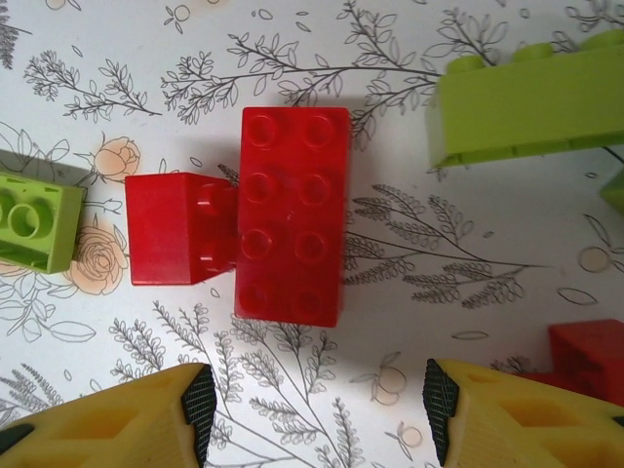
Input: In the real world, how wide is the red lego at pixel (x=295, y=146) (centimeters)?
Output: around 3.1 cm
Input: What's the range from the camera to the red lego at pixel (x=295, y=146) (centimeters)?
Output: around 10.9 cm
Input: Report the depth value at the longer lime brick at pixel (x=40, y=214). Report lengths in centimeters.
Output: around 13.5 cm
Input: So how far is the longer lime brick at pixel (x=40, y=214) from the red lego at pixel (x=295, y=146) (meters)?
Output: around 0.099 m
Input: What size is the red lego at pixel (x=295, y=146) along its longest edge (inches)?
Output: around 2.4 in
